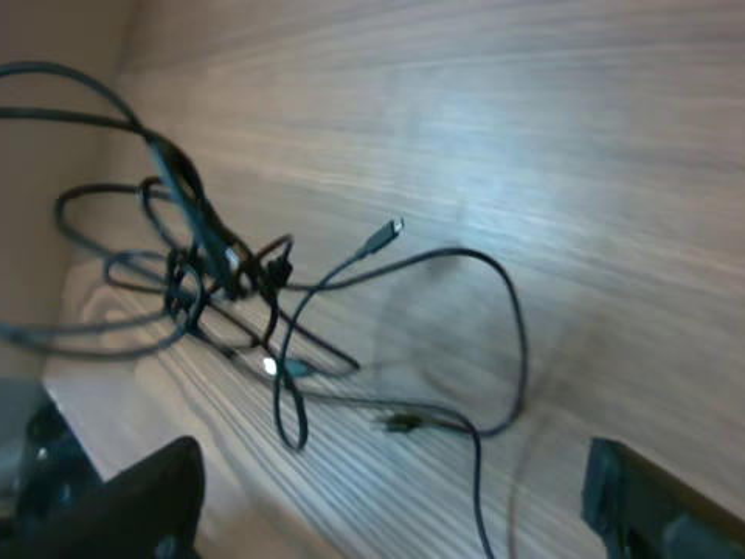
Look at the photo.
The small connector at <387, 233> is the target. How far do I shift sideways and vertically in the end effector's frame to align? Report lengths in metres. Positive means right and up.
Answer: (-0.012, -0.046)
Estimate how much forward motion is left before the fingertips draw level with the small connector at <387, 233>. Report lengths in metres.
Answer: 0.259
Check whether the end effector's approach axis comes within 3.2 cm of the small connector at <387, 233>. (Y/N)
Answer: N.
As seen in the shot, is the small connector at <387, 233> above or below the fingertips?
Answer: Above.
